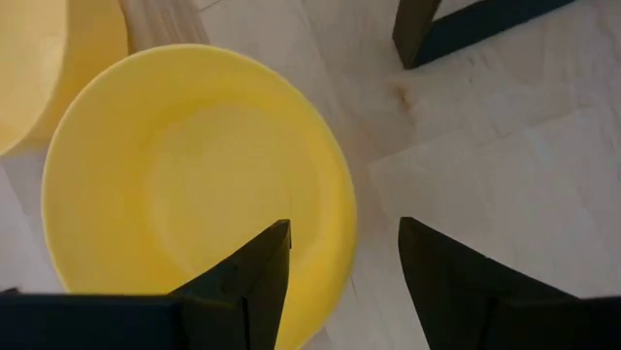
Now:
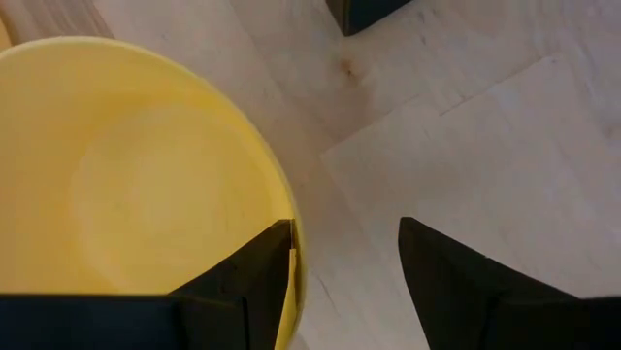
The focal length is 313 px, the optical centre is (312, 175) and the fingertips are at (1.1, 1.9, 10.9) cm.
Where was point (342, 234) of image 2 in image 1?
[376, 237]
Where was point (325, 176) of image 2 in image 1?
[369, 184]
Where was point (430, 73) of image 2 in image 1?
[472, 110]
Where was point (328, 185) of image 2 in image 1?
[370, 192]
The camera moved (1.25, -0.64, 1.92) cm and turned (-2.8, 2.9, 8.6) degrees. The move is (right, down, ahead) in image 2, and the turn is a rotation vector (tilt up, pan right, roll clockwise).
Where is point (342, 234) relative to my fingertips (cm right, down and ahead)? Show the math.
Match in image 1: (376, 237)
Lens distortion: small
Corrected for the turn = (376, 237) rotated by (2.8, -2.9, -8.6) degrees = (367, 212)
Parallax in x = 367 − 342 = 25 px
Pixels from centre = 367 − 312 = 55 px
Depth = (focal length × move right − pixels from centre × move ahead) / parallax = (313 × 1.25 − 55 × 1.92) / 25 = (391.25 − 105.6) / 25 = 285.65 / 25 = 11.4 cm
Right of the camera = (x − centre x) × depth / focal length = (342 − 312) × 11.4 / 313 = 1.1 cm
Down from the camera = (y − centre y) × depth / focal length = (234 − 175) × 11.4 / 313 = 2.1 cm
From the fingertips = (right, down, depth) − fingertips = (1.1, 2.1, 11.4) − (1.1, 1.9, 10.9) = (0.0, 0.2, 0.5) cm
Between the fingers? yes
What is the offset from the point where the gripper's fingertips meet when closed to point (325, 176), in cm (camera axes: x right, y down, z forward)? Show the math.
Match in image 1: (369, 184)
Lens distortion: small
Corrected for the turn = (369, 184) rotated by (2.8, -2.9, -8.6) degrees = (352, 161)
Parallax in x = 352 − 325 = 27 px
Pixels from centre = 352 − 312 = 40 px
Depth = (focal length × move right − pixels from centre × move ahead) / parallax = (313 × 1.25 − 40 × 1.92) / 27 = (391.25 − 76.8) / 27 = 314.45 / 27 = 11.6 cm
Right of the camera = (x − centre x) × depth / focal length = (325 − 312) × 11.6 / 313 = 0.5 cm
Down from the camera = (y − centre y) × depth / focal length = (176 − 175) × 11.6 / 313 = 0.0 cm
From the fingertips = (right, down, depth) − fingertips = (0.5, 0.0, 11.6) − (1.1, 1.9, 10.9) = (-0.6, -1.9, 0.7) cm
Between the fingers? maybe
